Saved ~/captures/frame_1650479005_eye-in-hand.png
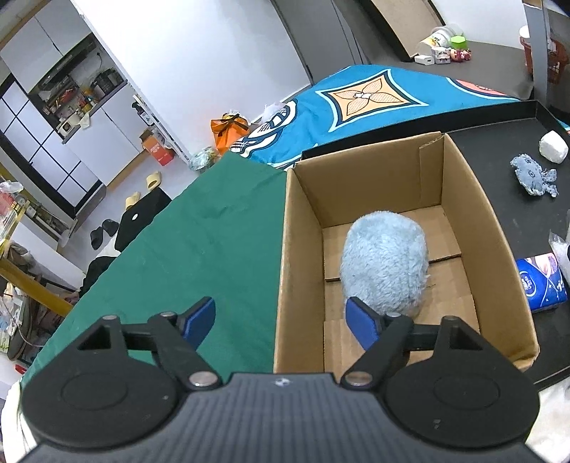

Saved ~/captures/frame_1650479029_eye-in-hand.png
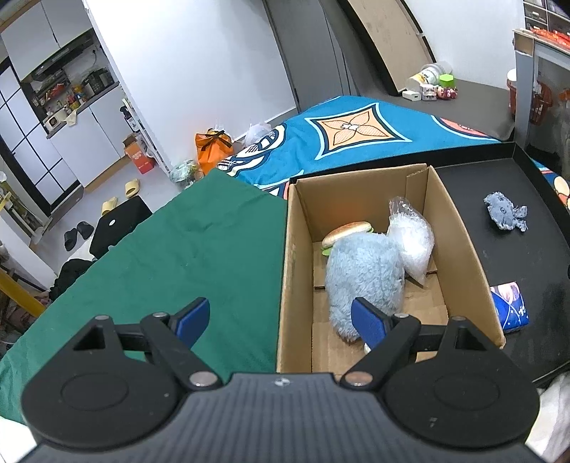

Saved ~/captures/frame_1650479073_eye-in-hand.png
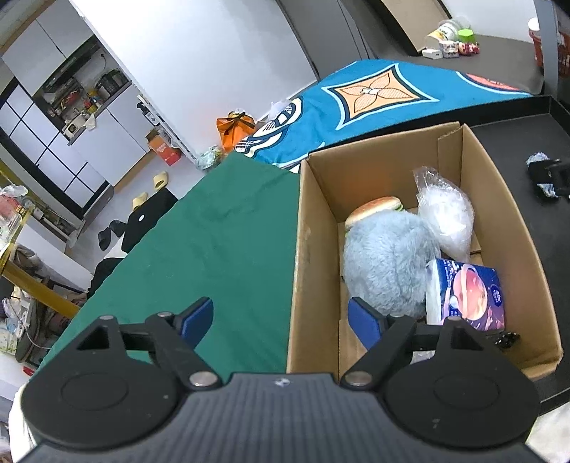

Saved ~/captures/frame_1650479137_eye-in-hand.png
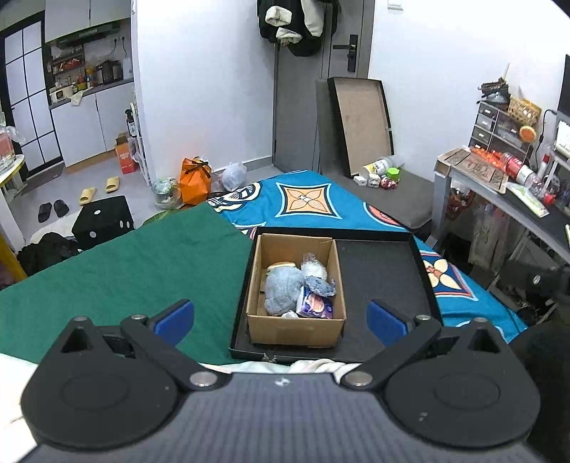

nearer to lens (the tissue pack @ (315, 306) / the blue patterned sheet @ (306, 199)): the tissue pack
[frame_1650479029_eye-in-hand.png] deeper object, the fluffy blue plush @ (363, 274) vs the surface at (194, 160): the surface at (194, 160)
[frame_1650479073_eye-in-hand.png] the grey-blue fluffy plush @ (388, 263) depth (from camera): 16.1 centimetres
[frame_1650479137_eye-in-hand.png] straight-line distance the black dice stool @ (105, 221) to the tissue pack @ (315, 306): 112.6 centimetres
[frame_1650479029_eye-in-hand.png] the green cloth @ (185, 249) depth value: 42.8 centimetres
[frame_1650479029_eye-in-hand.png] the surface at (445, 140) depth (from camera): 40.4 centimetres
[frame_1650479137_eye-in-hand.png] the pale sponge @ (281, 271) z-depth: 48.3 centimetres
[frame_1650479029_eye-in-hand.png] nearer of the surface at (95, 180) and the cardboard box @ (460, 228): the cardboard box @ (460, 228)
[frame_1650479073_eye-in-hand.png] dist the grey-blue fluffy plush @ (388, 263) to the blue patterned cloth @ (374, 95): 39.8 centimetres
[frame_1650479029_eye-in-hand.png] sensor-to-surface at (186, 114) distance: 128.1 centimetres
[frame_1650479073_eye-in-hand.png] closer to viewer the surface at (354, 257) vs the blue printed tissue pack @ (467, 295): the blue printed tissue pack @ (467, 295)
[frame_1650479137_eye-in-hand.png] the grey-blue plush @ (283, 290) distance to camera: 45.8 centimetres
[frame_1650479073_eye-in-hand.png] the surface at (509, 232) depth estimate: 12.8 centimetres
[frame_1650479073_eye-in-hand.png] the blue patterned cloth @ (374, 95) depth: 42.2 centimetres
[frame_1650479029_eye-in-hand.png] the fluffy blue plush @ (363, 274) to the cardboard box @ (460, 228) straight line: 9.4 centimetres
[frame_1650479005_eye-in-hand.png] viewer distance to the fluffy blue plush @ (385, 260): 17.6 centimetres
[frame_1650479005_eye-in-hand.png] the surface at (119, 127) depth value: 198.3 centimetres
